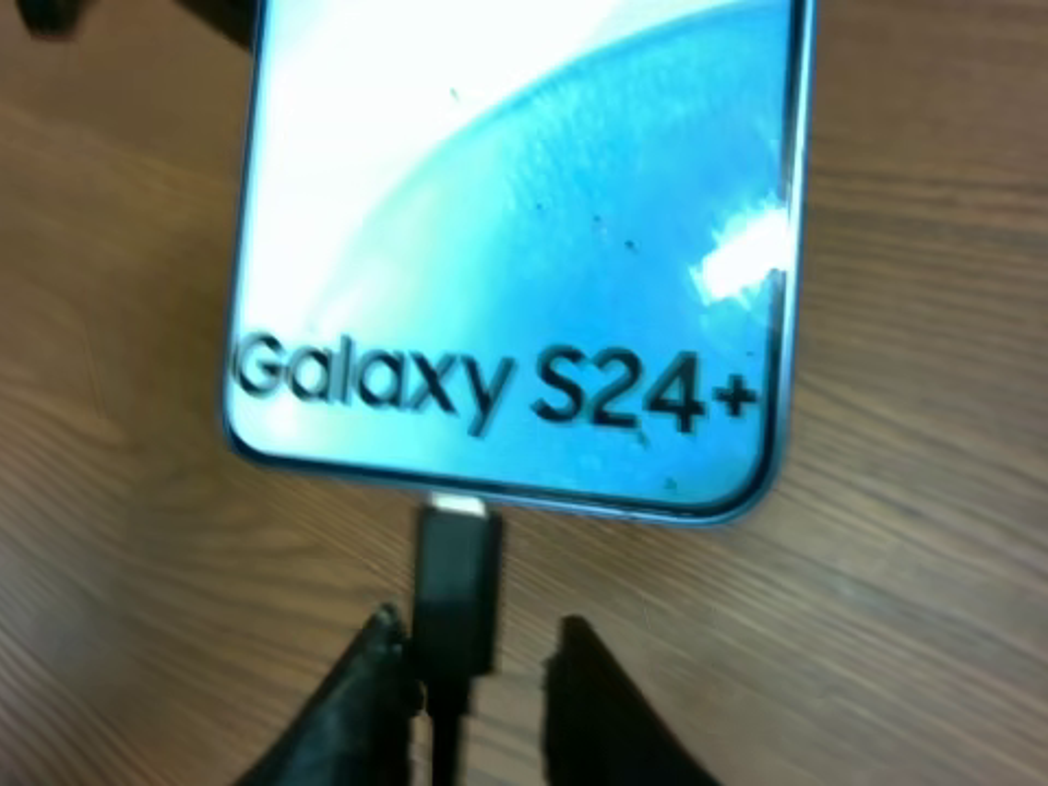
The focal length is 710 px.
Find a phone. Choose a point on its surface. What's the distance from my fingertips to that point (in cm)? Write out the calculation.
Where the fingertips would meet: pixel (494, 650), depth: about 9.5 cm
Phone: pixel (514, 293), depth: about 8.7 cm
Forward = object depth - fingertip depth = 8.7 - 9.5 = -0.8 cm
Right of the fingertips: about 0.2 cm
Down from the fingertips: about -4.7 cm
Distance = sqrt(forward^2 + right^2 + down^2) = sqrt((-0.8)^2 + 0.2^2 + (-4.7)^2) = 4.8 cm
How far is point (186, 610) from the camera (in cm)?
34.8
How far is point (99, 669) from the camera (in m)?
0.350
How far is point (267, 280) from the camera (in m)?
0.099
